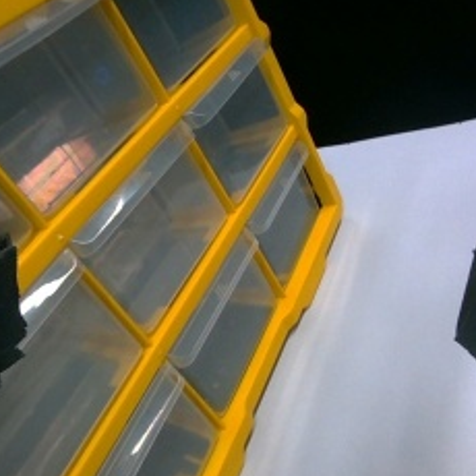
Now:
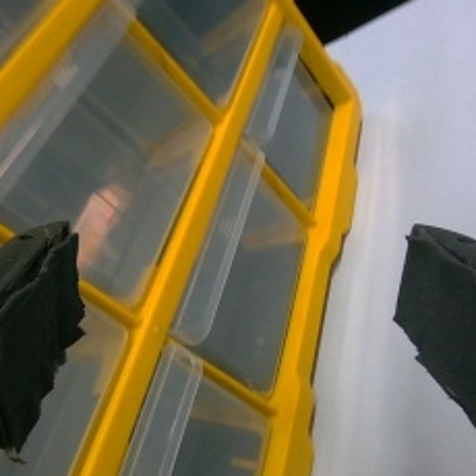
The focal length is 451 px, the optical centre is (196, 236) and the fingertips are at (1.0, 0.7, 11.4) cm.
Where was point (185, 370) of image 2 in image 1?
[172, 385]
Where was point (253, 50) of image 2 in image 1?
[267, 163]
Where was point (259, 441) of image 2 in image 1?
[207, 446]
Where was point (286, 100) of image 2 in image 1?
[284, 201]
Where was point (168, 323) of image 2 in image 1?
[168, 349]
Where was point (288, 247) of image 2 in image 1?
[261, 309]
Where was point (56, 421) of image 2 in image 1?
[86, 400]
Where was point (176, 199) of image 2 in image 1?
[191, 262]
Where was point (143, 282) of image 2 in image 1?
[158, 317]
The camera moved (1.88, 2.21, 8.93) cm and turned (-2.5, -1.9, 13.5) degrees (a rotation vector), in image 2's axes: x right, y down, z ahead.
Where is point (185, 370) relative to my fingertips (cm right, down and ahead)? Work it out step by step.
In image 1: (172, 385)
Lens distortion: small
Corrected for the turn = (172, 385) rotated by (2.5, 1.9, -13.5) degrees = (220, 363)
Shift in x = 220 - 185 = 35 px
Pixels from centre = 220 - 196 = 24 px
Depth = (focal length × move right - pixels from centre × move ahead) / shift = (451 × 1.88 - 24 × 8.93) / 35 = (847.88 - 214.32) / 35 = 633.56 / 35 = 18.1 cm
Right of the camera = (x - centre x) × depth / focal length = (185 - 196) × 18.1 / 451 = -0.4 cm
Down from the camera = (y - centre y) × depth / focal length = (370 - 236) × 18.1 / 451 = 5.4 cm
Offset = (right, down, depth) - fingertips = (-0.4, 5.4, 18.1) - (1.0, 0.7, 11.4) = (-1.4, 4.7, 6.7) cm
Would closing now pinch that exact spot? no
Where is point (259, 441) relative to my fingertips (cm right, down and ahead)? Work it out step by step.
In image 1: (207, 446)
Lens distortion: small
Corrected for the turn = (207, 446) rotated by (2.5, 1.9, -13.5) degrees = (267, 413)
Shift in y = 413 - 441 = -28 px
Pixels from centre = 413 - 236 = 177 px
Depth = (focal length × move down - pixels from centre × move ahead) / shift = (451 × 2.21 - 177 × 8.93) / (-28) = (996.71 - 1580.61) / (-28) = -583.9 / (-28) = 20.9 cm
Right of the camera = (x - centre x) × depth / focal length = (259 - 196) × 20.9 / 451 = 2.9 cm
Down from the camera = (y - centre y) × depth / focal length = (441 - 236) × 20.9 / 451 = 9.5 cm
Offset = (right, down, depth) - fingertips = (2.9, 9.5, 20.9) - (1.0, 0.7, 11.4) = (1.9, 8.8, 9.5) cm
Would closing now pinch that exact spot? no
